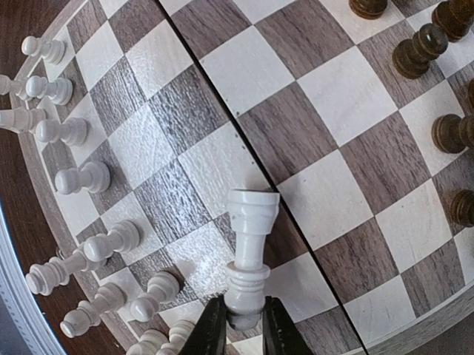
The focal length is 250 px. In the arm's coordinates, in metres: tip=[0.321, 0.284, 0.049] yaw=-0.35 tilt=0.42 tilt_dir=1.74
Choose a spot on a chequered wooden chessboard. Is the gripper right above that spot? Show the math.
Chequered wooden chessboard: pixel (305, 112)
Spot straight below the gripper: (244, 310)
Error right in the image ≈ 0.023 m
Error up in the image ≈ 0.078 m
Image right, in the arm's axes = (cos(yaw), sin(yaw)) = (cos(-0.35), sin(-0.35)) = (0.939, -0.343)
Image up, in the arm's axes = (-sin(yaw), cos(yaw)) = (0.343, 0.939)
Move = error right × image right + error up × image up = 0.023 × (0.939, -0.343) + 0.078 × (0.343, 0.939) = (0.048, 0.065) m
New position = tip + move = (0.321, 0.284) + (0.048, 0.065) = (0.369, 0.349) m
Length of the move = √(0.048² + 0.065²) = 0.081 m
Lined up (within 0.02 m)? 0.081 ≥ 0.02, so no
